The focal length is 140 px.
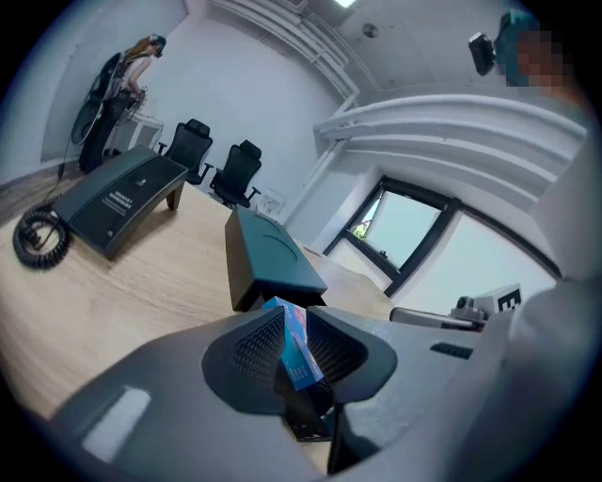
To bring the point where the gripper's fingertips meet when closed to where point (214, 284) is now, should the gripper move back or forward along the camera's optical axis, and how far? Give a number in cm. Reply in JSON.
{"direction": "forward", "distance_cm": 7.9}

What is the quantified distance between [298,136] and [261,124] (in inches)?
23.97

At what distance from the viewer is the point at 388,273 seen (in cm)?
123.0

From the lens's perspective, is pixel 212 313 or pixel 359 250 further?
pixel 359 250

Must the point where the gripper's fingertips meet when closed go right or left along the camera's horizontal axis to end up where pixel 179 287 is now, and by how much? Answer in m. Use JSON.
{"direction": "left", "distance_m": 0.163}

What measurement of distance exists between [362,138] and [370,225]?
3.897 ft

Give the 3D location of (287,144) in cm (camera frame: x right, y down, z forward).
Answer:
(-20.0, -150.9, 204.2)

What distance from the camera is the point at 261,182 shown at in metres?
2.210

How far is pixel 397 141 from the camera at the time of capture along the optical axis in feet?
3.857

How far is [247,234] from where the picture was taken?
0.238m

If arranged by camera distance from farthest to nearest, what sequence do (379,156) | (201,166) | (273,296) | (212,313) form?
(201,166), (379,156), (273,296), (212,313)

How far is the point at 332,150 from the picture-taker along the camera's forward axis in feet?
6.140

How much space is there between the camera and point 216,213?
376 millimetres

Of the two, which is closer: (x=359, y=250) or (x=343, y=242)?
(x=359, y=250)

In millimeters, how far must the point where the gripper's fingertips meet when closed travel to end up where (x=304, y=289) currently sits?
113

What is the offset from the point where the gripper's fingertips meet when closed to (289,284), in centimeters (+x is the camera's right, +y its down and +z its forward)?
(-2.3, 1.2, 8.3)

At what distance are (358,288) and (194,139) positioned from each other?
93.22 inches

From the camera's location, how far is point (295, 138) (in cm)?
203.8

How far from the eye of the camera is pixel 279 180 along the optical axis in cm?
229.9

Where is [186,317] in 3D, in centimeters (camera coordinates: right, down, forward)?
(-12.8, 9.0, 12.4)

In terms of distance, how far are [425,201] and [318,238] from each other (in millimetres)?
1278

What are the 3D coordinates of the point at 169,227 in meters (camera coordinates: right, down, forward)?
(-0.241, -0.020, 0.209)

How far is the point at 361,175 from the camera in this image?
1562 millimetres

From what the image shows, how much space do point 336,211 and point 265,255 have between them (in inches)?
61.83

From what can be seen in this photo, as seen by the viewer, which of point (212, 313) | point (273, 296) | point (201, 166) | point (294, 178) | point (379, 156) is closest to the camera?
point (212, 313)

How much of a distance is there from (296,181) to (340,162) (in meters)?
0.800

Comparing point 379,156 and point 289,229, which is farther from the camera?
point 289,229
